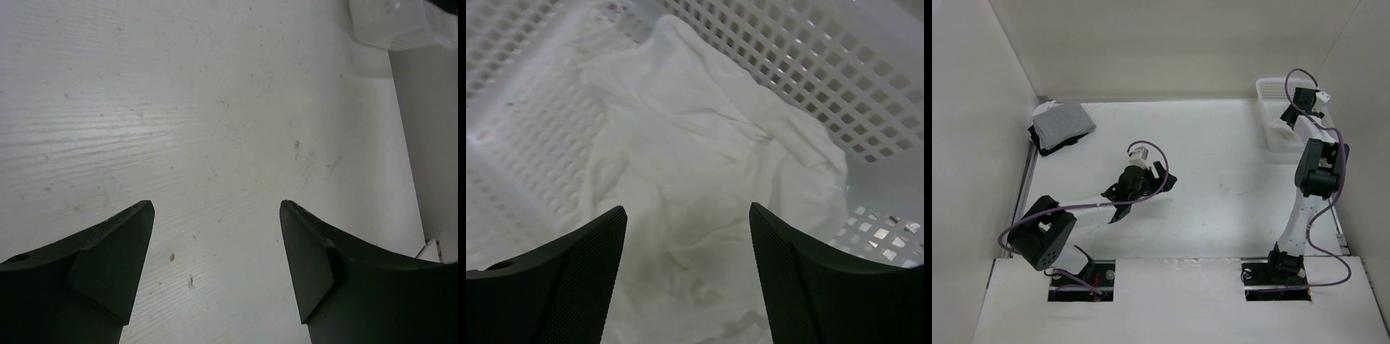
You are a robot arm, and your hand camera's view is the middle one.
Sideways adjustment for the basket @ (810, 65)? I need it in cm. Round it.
right by 8
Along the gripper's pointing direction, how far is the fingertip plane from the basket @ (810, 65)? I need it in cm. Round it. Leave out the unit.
8
